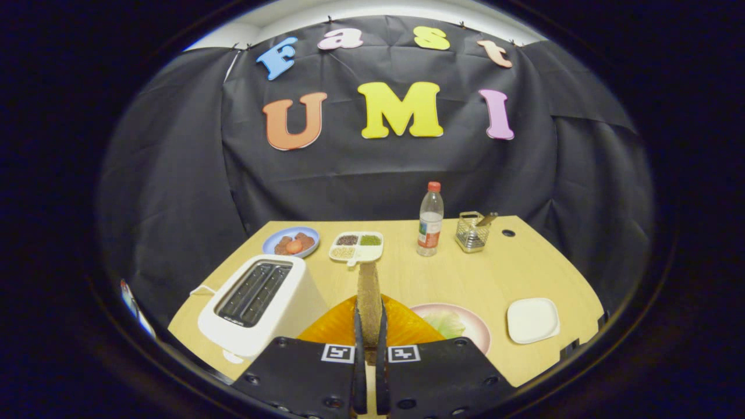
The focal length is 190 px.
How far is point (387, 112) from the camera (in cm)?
69.3
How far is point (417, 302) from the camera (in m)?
0.353
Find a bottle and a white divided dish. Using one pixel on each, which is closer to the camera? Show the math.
Bottle: pixel (433, 207), depth ≈ 46.5 cm
White divided dish: pixel (365, 254), depth ≈ 52.6 cm
Comparison: 46.5 < 52.6
Closer: bottle
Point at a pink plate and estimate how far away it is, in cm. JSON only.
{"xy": [477, 333], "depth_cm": 23.2}
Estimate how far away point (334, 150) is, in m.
0.762
